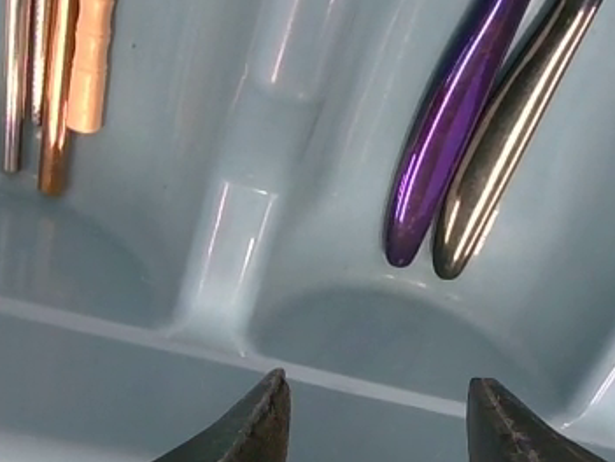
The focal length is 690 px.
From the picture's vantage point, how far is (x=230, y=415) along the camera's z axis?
0.380ft

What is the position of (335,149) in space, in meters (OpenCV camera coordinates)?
(0.009, -0.024, 0.210)

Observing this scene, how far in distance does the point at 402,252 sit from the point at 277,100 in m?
0.10

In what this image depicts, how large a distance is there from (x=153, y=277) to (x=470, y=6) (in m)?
0.12

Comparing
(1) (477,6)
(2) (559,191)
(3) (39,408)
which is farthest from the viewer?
(2) (559,191)

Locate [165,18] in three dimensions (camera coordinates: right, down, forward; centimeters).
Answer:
(-3.7, -5.7, 19.7)

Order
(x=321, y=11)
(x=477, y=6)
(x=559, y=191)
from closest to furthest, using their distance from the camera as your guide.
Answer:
(x=321, y=11), (x=477, y=6), (x=559, y=191)

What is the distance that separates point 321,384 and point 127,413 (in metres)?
0.05

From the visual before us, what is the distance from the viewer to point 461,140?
0.677 feet

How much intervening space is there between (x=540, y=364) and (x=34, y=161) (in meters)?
0.17

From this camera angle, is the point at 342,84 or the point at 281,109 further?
the point at 342,84

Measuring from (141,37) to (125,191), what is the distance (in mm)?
46

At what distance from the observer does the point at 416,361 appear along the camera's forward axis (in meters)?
0.21

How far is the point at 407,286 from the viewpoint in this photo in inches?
9.12

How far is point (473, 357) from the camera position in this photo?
0.22 meters

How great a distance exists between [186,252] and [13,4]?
7.9 centimetres

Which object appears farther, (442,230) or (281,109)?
(442,230)

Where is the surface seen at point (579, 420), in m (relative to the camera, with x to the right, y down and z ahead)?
(0.084, 0.058, 0.199)

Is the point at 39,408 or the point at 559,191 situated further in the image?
the point at 559,191

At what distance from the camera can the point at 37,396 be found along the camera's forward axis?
0.537 ft

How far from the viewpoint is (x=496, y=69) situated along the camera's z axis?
0.20m

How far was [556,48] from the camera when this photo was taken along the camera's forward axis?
19.2cm

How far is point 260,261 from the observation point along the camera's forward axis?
0.17m
